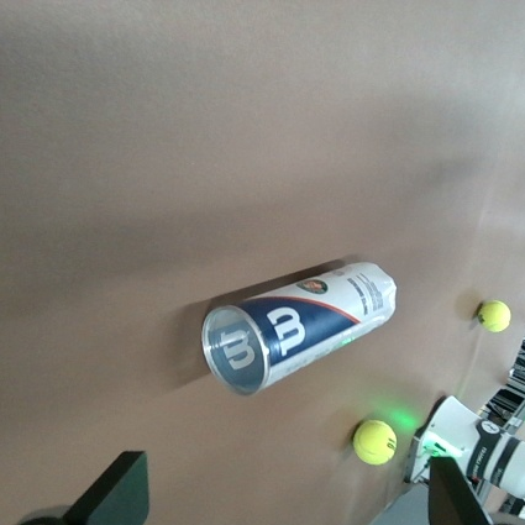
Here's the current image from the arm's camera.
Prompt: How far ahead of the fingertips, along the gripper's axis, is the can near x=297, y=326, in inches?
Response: The can near x=297, y=326: 9.2 inches.

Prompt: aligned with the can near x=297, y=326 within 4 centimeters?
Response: yes

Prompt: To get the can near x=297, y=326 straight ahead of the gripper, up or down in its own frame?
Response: The gripper should go up.

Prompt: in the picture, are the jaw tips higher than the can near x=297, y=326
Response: No.

